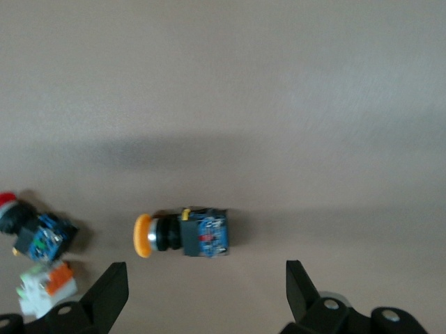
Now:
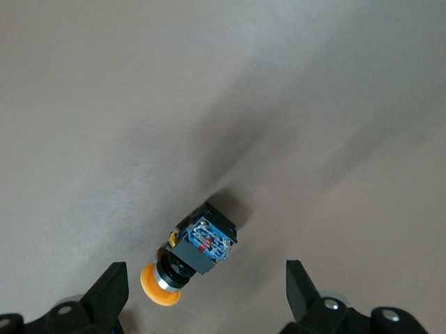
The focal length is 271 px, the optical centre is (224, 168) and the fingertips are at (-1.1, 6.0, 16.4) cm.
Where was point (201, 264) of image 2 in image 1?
[191, 248]
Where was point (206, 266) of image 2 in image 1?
[192, 252]
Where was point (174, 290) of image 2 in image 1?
[154, 248]
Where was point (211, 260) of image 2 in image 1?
[200, 251]
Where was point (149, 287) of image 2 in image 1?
[140, 231]
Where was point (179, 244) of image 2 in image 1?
[189, 222]
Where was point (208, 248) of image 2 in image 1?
[204, 242]
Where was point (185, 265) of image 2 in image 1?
[179, 239]
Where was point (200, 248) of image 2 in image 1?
[200, 237]
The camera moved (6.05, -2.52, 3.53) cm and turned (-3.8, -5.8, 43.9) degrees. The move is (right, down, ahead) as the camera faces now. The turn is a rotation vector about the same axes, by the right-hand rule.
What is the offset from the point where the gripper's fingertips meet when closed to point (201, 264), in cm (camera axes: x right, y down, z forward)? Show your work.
In image 1: (191, 248)
Lens distortion: small
With the camera's turn undone = (191, 248) rotated by (3.8, 5.8, -43.9) degrees = (273, 221)
Disparity in x = 273 - 201 = 72 px
Pixels from centre = 273 - 224 = 49 px
Depth = (focal length × move right - pixels from centre × move ahead) / disparity = (271 × 6.05 - 49 × 3.53) / 72 = (1639.55 - 172.97) / 72 = 1466.58 / 72 = 20.4 cm
Right of the camera = (x - centre x) × depth / focal length = (201 - 224) × 20.4 / 271 = -1.7 cm
Down from the camera = (y - centre y) × depth / focal length = (264 - 168) × 20.4 / 271 = 7.2 cm
Offset = (right, down, depth) - fingertips = (-1.7, 7.2, 20.4) - (-1.1, 6.0, 16.4) = (-0.6, 1.2, 4.0) cm
Between the fingers? no
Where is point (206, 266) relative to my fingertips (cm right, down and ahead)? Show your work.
In image 1: (192, 252)
Lens distortion: small
With the camera's turn undone = (192, 252) rotated by (3.8, 5.8, -43.9) degrees = (277, 223)
Disparity in x = 277 - 206 = 71 px
Pixels from centre = 277 - 224 = 53 px
Depth = (focal length × move right - pixels from centre × move ahead) / disparity = (271 × 6.05 - 53 × 3.53) / 71 = (1639.55 - 187.09) / 71 = 1452.46 / 71 = 20.5 cm
Right of the camera = (x - centre x) × depth / focal length = (206 - 224) × 20.5 / 271 = -1.4 cm
Down from the camera = (y - centre y) × depth / focal length = (266 - 168) × 20.5 / 271 = 7.4 cm
Offset = (right, down, depth) - fingertips = (-1.4, 7.4, 20.5) - (-1.1, 6.0, 16.4) = (-0.3, 1.4, 4.1) cm
Between the fingers? no
